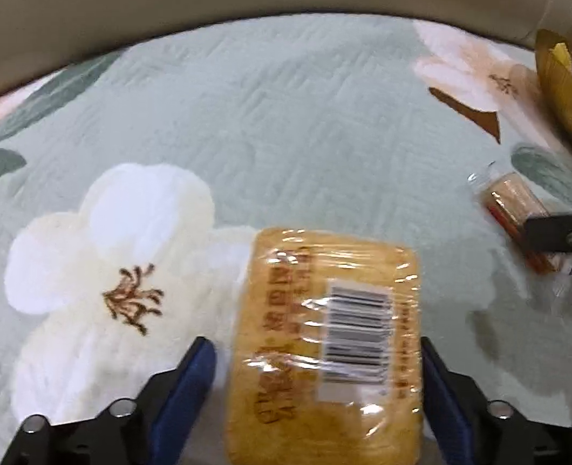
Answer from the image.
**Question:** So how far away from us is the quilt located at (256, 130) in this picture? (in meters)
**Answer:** 0.174

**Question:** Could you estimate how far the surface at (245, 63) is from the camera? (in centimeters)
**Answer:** 20.2

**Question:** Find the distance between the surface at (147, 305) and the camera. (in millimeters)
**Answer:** 119

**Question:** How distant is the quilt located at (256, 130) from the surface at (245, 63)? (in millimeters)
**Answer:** 65

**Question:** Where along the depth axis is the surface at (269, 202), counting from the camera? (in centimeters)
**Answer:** 15.1

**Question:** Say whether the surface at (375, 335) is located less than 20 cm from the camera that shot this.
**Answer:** yes

